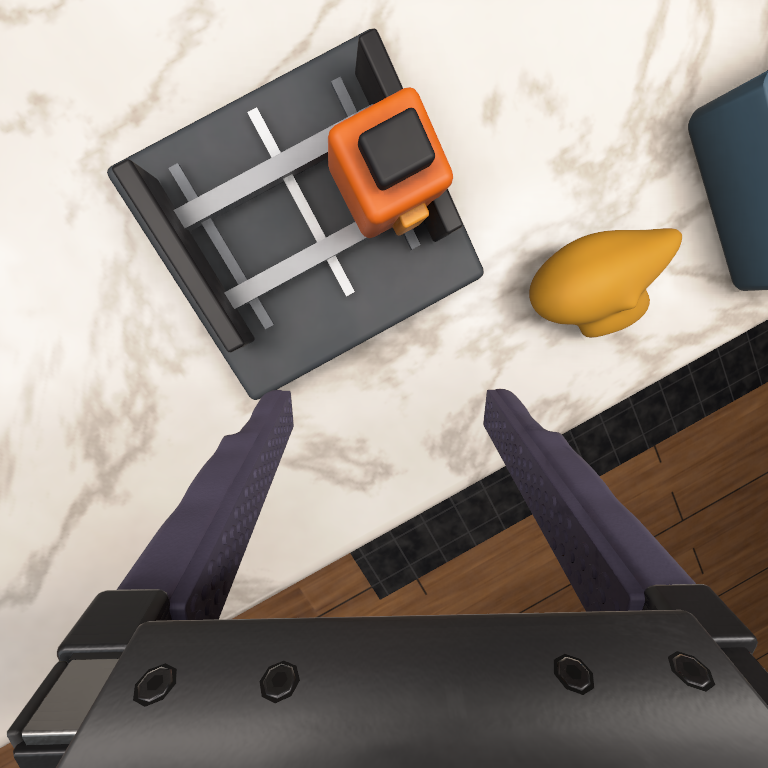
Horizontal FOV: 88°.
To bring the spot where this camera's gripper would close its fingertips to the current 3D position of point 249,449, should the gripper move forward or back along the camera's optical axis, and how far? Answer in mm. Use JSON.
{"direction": "back", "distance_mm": 48}

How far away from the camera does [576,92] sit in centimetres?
27.2

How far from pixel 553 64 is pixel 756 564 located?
219.6 centimetres

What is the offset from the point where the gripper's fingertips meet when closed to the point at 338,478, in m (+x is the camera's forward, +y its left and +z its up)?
(0.136, 0.037, -0.062)

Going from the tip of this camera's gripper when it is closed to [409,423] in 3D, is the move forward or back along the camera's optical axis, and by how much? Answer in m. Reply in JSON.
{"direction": "forward", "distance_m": 0.134}

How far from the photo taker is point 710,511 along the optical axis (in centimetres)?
156.0

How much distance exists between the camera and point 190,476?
28.9 cm

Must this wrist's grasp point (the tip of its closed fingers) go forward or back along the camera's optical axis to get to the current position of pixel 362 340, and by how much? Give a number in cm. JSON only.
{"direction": "forward", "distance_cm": 9.8}

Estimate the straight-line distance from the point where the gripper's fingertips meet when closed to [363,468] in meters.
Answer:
0.148

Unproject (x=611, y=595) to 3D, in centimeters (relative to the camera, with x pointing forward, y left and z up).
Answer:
(7.9, -4.5, -4.2)

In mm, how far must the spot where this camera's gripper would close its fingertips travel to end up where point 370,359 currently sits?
125

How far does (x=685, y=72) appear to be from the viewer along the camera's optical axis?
0.278 m

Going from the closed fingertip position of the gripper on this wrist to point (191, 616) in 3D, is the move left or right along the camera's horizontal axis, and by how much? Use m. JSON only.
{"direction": "left", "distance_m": 0.038}

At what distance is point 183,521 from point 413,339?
0.723 feet

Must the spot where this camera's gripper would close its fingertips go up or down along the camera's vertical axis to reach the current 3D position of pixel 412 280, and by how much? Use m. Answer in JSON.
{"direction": "up", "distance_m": 0.078}

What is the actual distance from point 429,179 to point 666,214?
21.3 centimetres

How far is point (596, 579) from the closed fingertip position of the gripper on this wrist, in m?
0.099

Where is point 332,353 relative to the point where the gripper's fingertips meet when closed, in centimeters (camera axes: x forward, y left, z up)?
(9.6, 3.6, 3.0)

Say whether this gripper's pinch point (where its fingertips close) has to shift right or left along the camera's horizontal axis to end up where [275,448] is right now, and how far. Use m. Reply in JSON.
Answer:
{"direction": "left", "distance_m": 0.040}

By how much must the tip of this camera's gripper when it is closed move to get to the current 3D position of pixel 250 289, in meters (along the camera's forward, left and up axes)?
(0.073, 0.083, 0.067)
